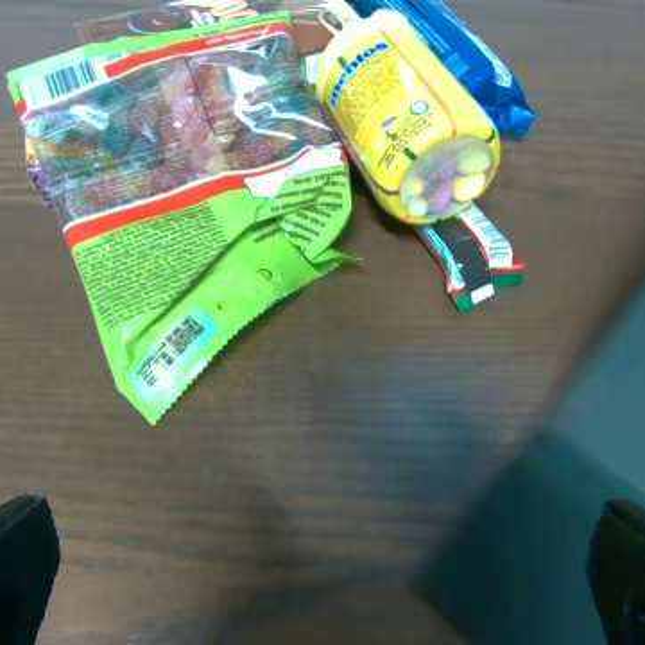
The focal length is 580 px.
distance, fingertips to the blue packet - 30.0 cm
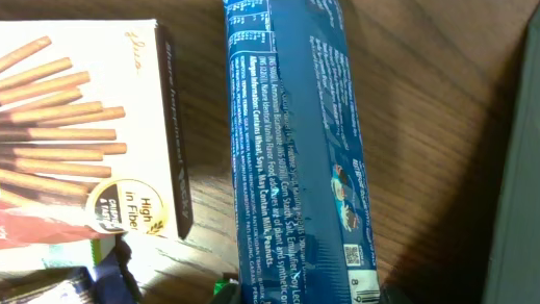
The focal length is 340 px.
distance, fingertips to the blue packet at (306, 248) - 2.1 cm
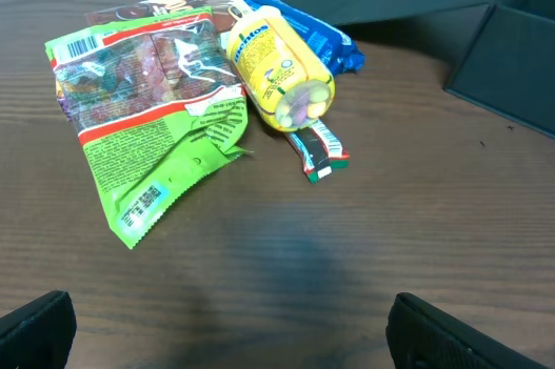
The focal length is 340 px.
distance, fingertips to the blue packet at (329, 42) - 28.6 cm
